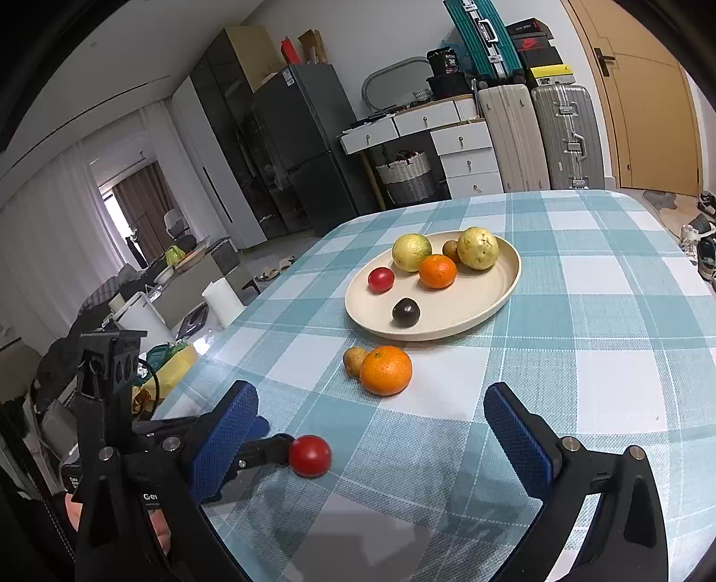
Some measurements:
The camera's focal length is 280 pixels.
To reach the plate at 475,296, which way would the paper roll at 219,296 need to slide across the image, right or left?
right
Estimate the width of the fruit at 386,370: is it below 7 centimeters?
yes
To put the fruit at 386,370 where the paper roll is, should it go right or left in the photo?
left
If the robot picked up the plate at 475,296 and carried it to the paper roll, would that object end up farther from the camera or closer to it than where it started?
farther
